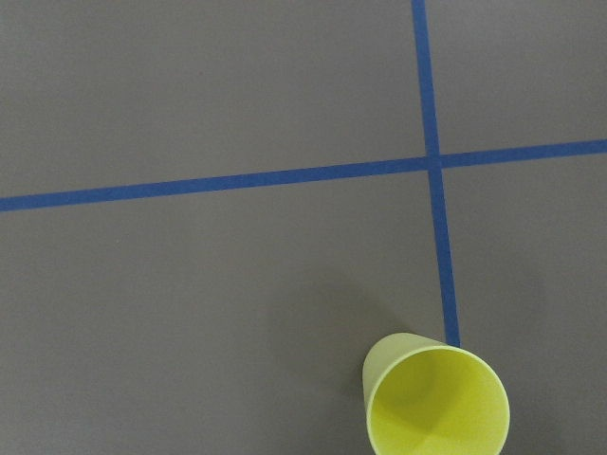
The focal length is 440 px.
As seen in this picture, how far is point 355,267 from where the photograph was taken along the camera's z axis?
31.9 cm

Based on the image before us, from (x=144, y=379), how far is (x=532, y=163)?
321mm

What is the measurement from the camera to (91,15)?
32.0cm

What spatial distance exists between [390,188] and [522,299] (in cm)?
12.5

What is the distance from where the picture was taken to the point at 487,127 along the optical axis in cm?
32.3

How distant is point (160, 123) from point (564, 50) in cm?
30.2

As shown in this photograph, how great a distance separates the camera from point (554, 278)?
321 millimetres

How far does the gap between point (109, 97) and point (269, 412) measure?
25.5cm

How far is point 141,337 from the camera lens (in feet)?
1.03

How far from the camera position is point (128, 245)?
0.32m

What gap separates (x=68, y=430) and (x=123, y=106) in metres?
0.23

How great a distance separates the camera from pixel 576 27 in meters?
0.33

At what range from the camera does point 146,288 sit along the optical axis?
316 millimetres

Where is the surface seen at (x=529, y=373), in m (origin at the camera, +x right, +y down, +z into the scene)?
(0.163, 0.104, 0.319)

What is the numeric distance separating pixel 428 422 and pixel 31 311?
0.29 meters

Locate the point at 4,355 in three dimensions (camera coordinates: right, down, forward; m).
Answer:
(-0.213, 0.090, 0.313)

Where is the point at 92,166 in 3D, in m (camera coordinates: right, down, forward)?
(-0.152, -0.046, 0.317)

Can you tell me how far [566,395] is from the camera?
31.9cm
